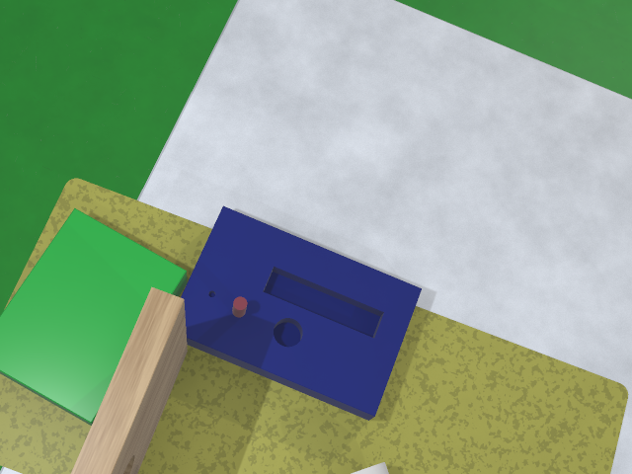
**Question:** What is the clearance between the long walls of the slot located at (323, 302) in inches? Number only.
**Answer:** 0.9

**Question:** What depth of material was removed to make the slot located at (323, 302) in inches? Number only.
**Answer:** 0.6

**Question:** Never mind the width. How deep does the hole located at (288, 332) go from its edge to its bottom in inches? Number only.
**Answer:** 0.6

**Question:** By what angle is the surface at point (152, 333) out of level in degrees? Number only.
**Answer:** 0

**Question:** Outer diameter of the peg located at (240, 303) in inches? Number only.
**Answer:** 0.4

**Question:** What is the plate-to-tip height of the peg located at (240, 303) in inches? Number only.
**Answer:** 1.0

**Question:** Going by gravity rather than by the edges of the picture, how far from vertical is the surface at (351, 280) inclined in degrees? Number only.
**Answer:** 90

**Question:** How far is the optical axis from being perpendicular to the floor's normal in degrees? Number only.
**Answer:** 71

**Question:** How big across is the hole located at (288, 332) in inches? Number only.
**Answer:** 0.9

